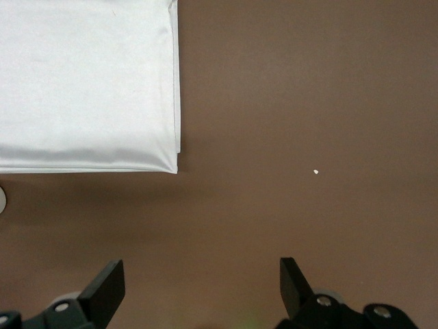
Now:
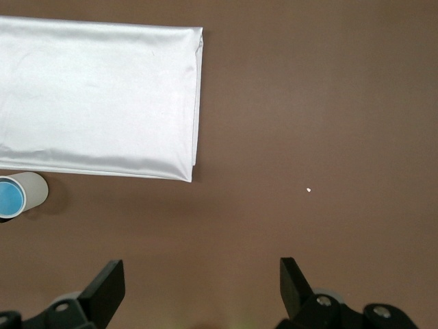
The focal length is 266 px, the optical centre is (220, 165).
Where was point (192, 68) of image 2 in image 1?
[166, 30]
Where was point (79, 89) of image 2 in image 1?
[22, 66]
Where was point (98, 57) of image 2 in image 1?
[42, 22]
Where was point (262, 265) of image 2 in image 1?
[266, 259]
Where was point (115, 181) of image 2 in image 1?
[85, 178]
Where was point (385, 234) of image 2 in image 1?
[402, 215]
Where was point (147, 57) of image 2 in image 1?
[107, 18]
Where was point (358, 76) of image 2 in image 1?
[373, 30]
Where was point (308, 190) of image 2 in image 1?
[316, 172]
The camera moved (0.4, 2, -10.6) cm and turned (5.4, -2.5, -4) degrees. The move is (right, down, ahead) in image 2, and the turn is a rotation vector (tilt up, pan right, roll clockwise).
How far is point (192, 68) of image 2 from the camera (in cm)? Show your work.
Same point in image 1: (166, 30)
Lens distortion: small
Corrected for the turn = (166, 30) rotated by (-5.4, 2.5, 4) degrees = (188, 58)
Disparity in y = 58 - 68 = -10 px
Pixels from centre = 58 - 165 = -107 px
Depth = (focal length * move down - pixels from centre * move ahead) / disparity = (266 * 2 - (-107) * (-10.6)) / (-10) = (532 - 1134.2) / (-10) = -602.2 / (-10) = 60.2 cm
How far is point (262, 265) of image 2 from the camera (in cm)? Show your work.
Same point in image 1: (266, 259)
Lens distortion: small
Corrected for the turn = (266, 259) rotated by (-5.4, 2.5, 4) degrees = (272, 293)
Disparity in y = 293 - 265 = 28 px
Pixels from centre = 293 - 165 = 128 px
Depth = (focal length * move down - pixels from centre * move ahead) / disparity = (266 * 2 - 128 * (-10.6)) / 28 = (532 - (-1356.8)) / 28 = 1888.8 / 28 = 67.5 cm
